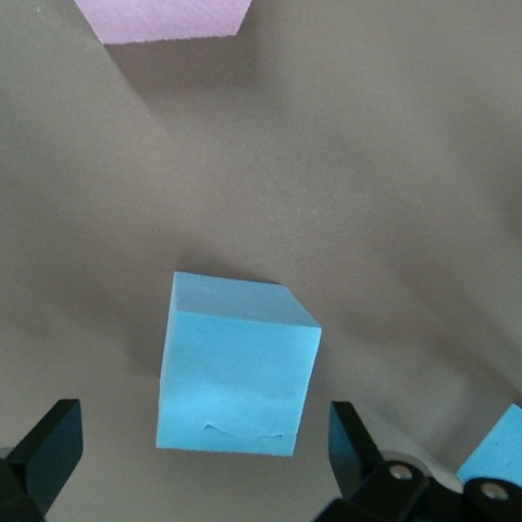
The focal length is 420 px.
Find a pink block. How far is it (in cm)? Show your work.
Pixel: (117, 21)
Opposite edges: (89, 21), (240, 21)
Size in the image = 240 - 89 = 151 px
Physical size ≈ 6.0 cm
Depth = focal length * physical size / size in the image = 420 * 6.0 / 151 = 16.7 cm
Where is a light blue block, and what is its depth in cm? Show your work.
Pixel: (241, 337)
Opposite edges: (164, 359), (309, 377)
Size in the image = sqrt((309 - 164)^2 + (377 - 359)^2) = 146 px
Physical size ≈ 5.6 cm
Depth = focal length * physical size / size in the image = 420 * 5.6 / 146 = 16.1 cm
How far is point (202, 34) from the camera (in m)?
0.18
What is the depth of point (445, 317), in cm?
24.1
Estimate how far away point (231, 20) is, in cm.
17.0
